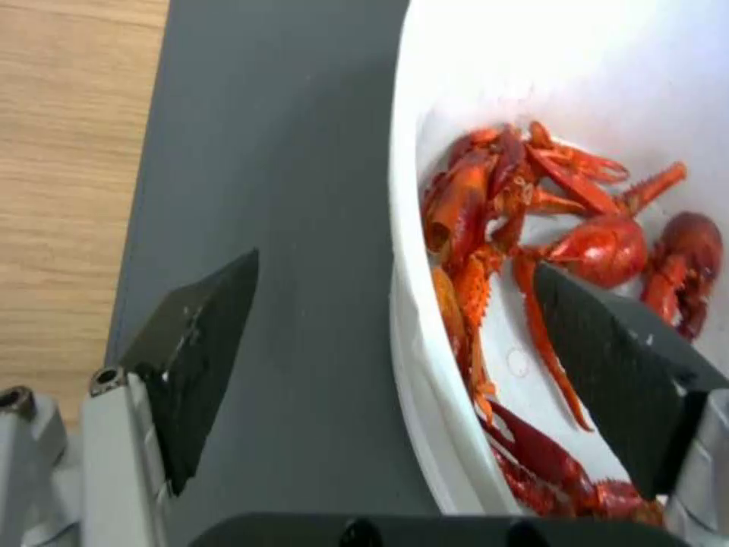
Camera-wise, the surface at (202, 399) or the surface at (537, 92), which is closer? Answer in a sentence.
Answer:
Between the surface at (202, 399) and the surface at (537, 92), the one that comes first in depth is the surface at (202, 399).
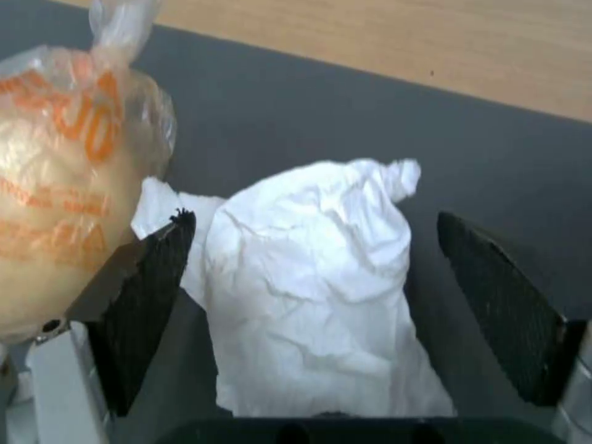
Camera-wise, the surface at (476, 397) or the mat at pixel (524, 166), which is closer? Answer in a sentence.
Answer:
Between the surface at (476, 397) and the mat at pixel (524, 166), the one that comes first in depth is the surface at (476, 397).
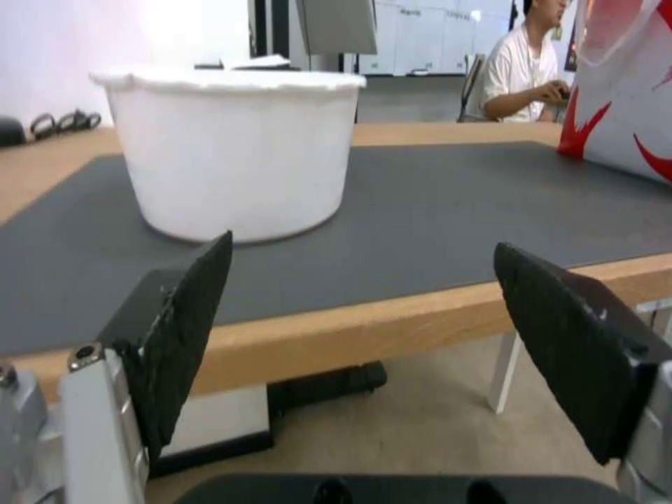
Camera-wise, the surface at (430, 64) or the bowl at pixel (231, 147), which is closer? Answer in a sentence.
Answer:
Between the surface at (430, 64) and the bowl at pixel (231, 147), the one that comes first in depth is the bowl at pixel (231, 147).
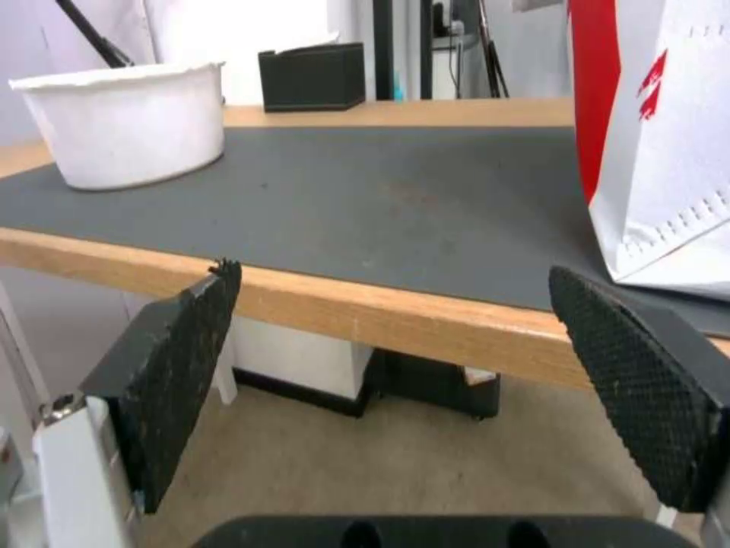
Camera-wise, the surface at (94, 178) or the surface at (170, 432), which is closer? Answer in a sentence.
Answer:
Between the surface at (94, 178) and the surface at (170, 432), the one that comes first in depth is the surface at (170, 432).
